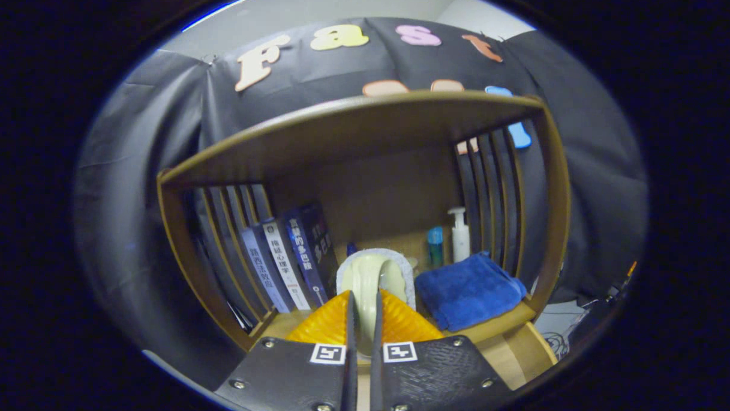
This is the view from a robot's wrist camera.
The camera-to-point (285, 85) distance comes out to 0.54 m.
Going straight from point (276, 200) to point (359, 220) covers 0.24 m.
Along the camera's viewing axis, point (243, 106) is 0.55 m out.
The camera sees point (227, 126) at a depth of 0.55 m.
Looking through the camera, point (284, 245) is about 0.36 m away.
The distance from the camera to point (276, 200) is 0.50 m.
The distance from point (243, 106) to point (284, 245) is 0.64 m.
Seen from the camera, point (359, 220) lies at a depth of 0.50 m.
